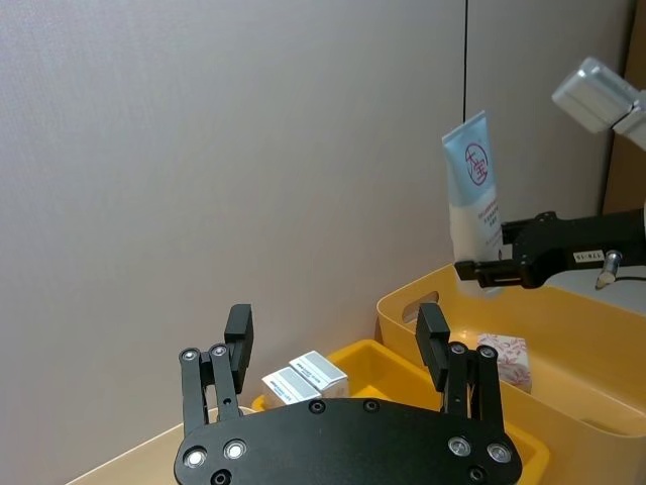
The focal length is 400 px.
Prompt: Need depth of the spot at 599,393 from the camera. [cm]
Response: Maybe 49.1 centimetres.

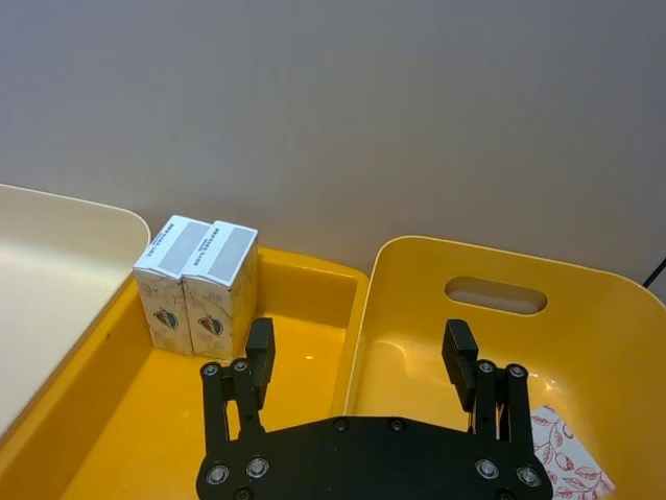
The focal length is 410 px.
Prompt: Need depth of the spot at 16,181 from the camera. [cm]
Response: Maybe 36.9 centimetres.

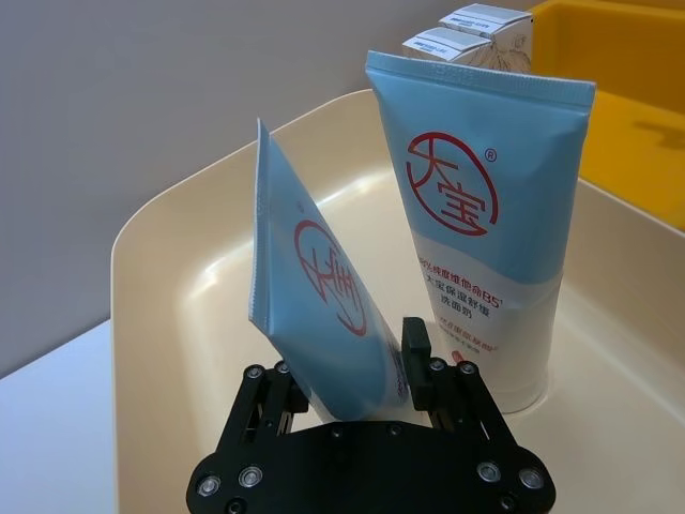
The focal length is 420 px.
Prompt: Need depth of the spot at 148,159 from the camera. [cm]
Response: Maybe 31.7 centimetres.

